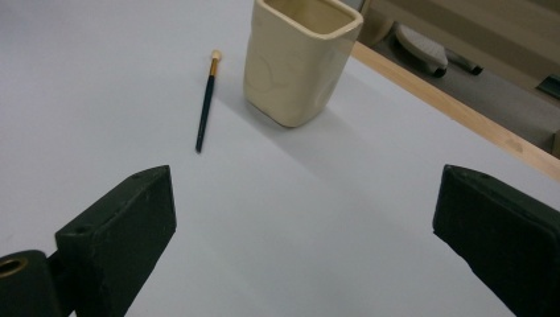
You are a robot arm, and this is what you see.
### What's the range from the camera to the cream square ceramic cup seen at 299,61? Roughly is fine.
I'd estimate 24 centimeters.

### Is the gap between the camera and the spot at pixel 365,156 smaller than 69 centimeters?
Yes

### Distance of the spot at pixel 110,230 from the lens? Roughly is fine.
It's about 6 centimeters away.

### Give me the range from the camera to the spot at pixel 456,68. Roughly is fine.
The spot at pixel 456,68 sits about 185 centimeters away.

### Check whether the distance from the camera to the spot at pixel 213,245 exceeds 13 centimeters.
Yes

